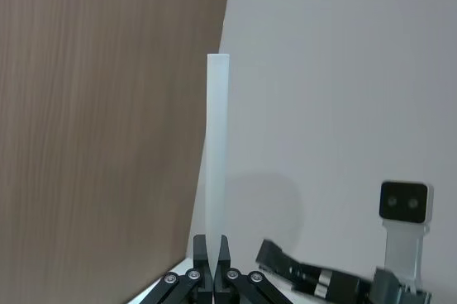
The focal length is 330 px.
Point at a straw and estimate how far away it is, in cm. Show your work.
Position in the image: (214, 185)
Endpoints: (211, 273), (218, 54)
Span in the image = √((218 − 211)² + (273 − 54)²) = 219 px
Actual span ≈ 10.0 cm
Distance from the camera = focal length × actual span ÷ span in the image = 330 × 10.0 ÷ 219 = 15.1 cm
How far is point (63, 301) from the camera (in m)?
0.45
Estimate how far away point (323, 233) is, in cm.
70.3
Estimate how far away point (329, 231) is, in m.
0.70
